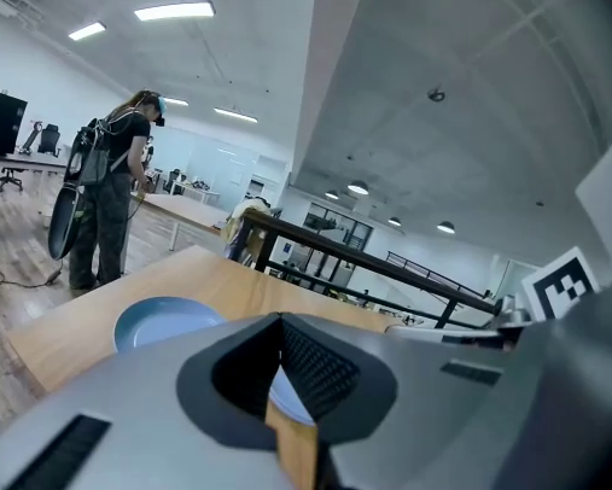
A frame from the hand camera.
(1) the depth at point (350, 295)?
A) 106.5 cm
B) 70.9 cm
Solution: A) 106.5 cm
